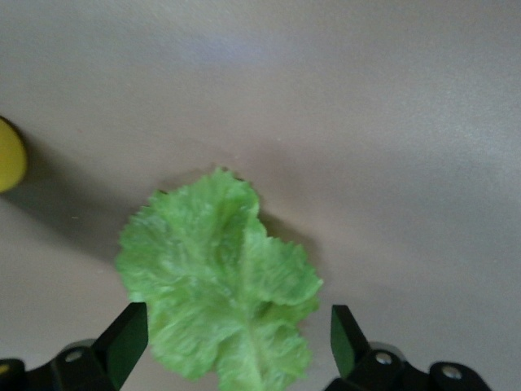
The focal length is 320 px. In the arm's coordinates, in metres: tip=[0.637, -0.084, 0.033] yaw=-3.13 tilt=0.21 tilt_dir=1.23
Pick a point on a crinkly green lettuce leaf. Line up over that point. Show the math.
Crinkly green lettuce leaf: pixel (219, 281)
Where the gripper would land: (245, 292)
Gap right in the picture ≈ -0.015 m
Gap up in the picture ≈ 0.004 m
Picture right, in the arm's axes = (cos(yaw), sin(yaw)) = (cos(-3.13), sin(-3.13)) = (-1.000, -0.012)
Picture up, in the arm's axes = (-sin(yaw), cos(yaw)) = (0.012, -1.000)
Move = gap right · picture right + gap up · picture up = -0.015 · (-1.000, -0.012) + 0.004 · (0.012, -1.000) = (0.015, -0.004) m
New position = tip + move = (0.637, -0.084) + (0.015, -0.004) = (0.652, -0.088) m
Distance to move = √(0.015² + (-0.004)²) = 0.016 m
Already lined up (within 0.02 m)? 0.016 < 0.02, so yes
